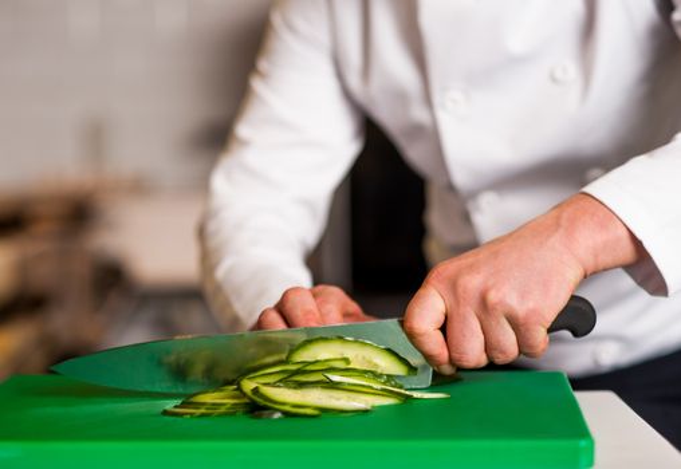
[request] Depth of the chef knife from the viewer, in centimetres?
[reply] 115.2
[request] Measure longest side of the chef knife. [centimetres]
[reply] 36.0
